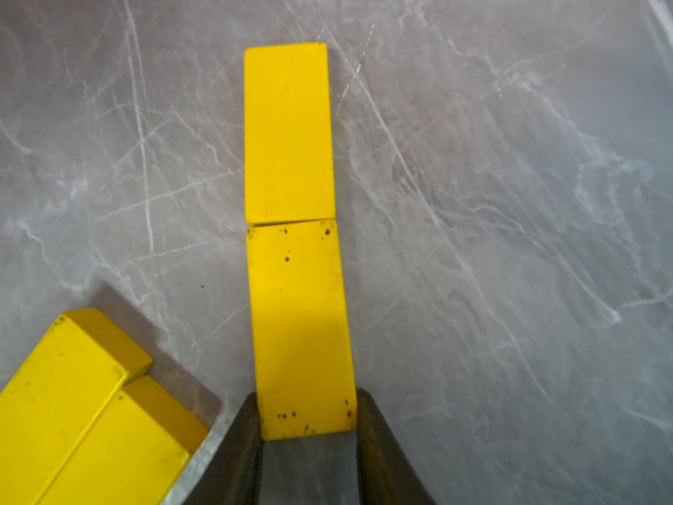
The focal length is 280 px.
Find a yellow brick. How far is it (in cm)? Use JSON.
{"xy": [300, 333], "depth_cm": 9.2}
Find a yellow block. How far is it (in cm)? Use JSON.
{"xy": [3, 467], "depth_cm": 8.7}
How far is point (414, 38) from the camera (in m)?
0.12
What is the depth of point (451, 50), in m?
0.12
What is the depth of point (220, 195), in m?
0.11
